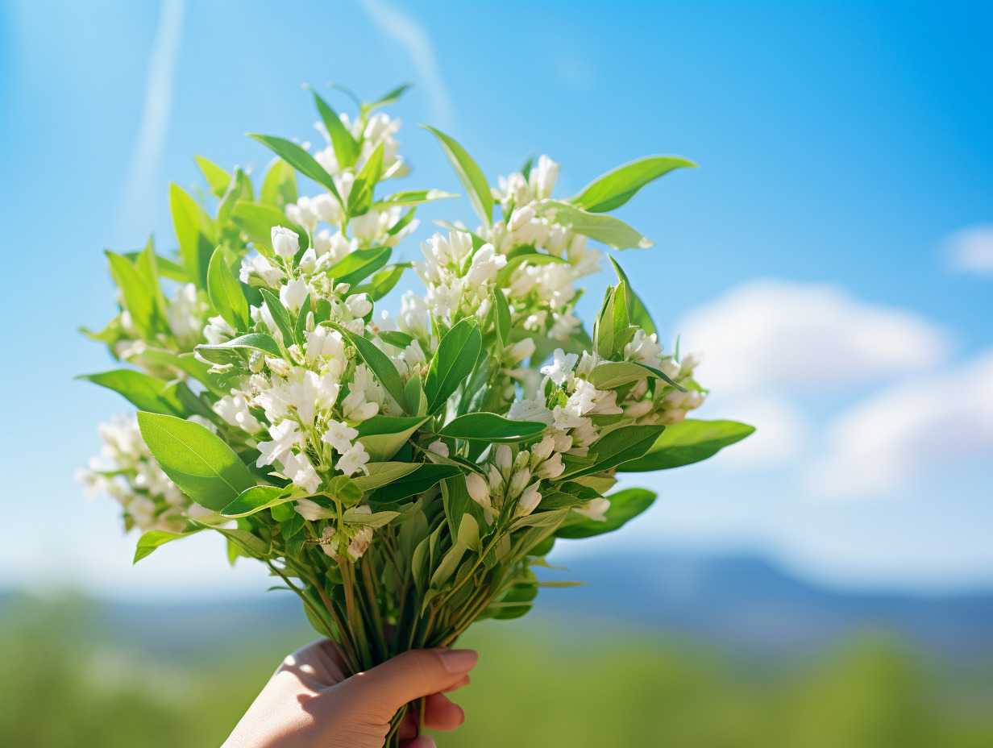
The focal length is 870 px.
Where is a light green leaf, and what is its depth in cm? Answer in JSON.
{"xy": [688, 444], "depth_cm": 39.0}
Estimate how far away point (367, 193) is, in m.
0.396
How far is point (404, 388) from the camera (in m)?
0.317
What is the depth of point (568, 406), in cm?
30.8
